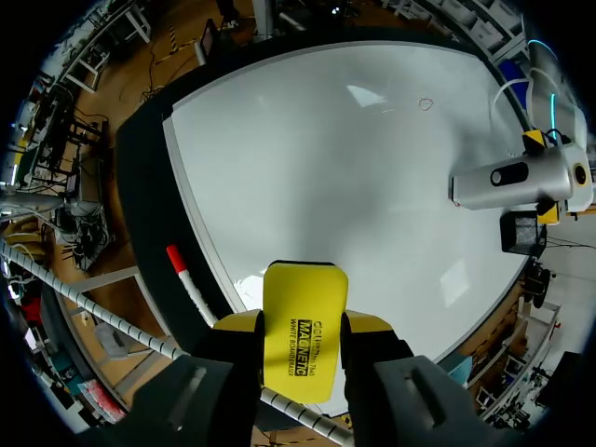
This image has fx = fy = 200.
Operator: How far into the scene is the surface at column 409, row 90, counting from the camera?
Robot: ~22.4 centimeters
Operator: What distance separates the eraser at column 303, row 308 from the camera?
Robot: ~10.0 centimeters
Operator: More than 40 centimeters between the camera and the surface at column 224, row 277? Return a boolean.
Robot: false
Operator: Which is nearest the camera out of the surface at column 279, row 328 and the surface at column 158, row 290?
Robot: the surface at column 279, row 328
Operator: what's the real distance the eraser at column 303, row 308 to the surface at column 224, row 277
Robot: ~15.4 centimeters
